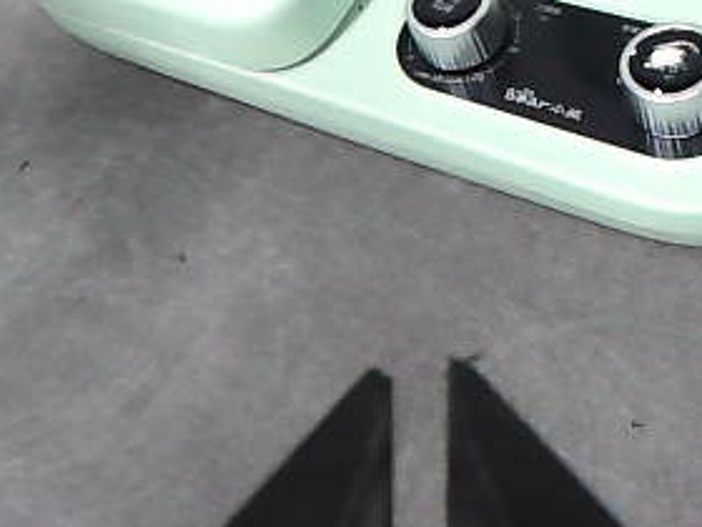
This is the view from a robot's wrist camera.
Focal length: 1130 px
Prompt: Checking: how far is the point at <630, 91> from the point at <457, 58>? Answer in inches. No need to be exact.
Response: I get 3 in.

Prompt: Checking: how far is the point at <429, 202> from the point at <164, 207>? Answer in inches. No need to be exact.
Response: I get 5 in.

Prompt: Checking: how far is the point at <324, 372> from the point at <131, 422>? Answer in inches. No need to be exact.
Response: I get 3 in.

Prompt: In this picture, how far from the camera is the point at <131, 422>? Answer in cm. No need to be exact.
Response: Around 44 cm.

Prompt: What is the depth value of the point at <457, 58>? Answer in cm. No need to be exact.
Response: About 39 cm.

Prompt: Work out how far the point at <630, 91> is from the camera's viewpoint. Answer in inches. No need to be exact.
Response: Its depth is about 14 in.

